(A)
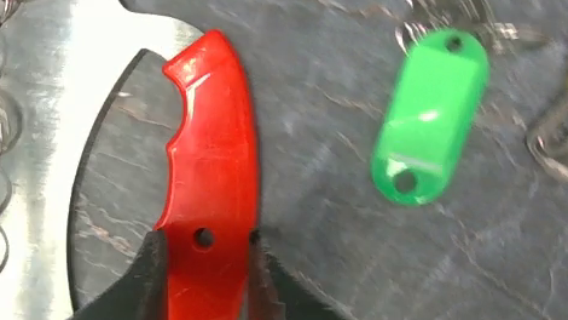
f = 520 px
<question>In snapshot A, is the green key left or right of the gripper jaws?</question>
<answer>right</answer>
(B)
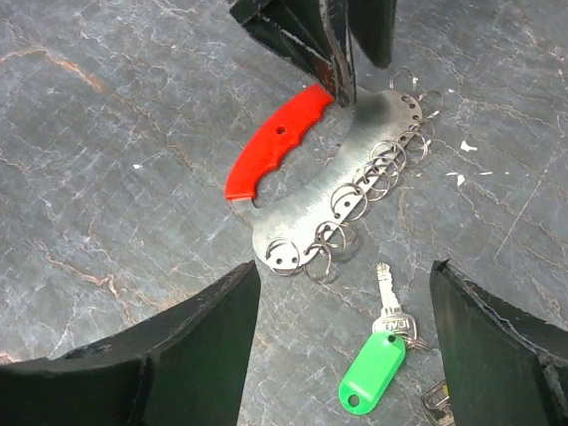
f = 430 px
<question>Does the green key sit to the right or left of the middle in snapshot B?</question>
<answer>right</answer>
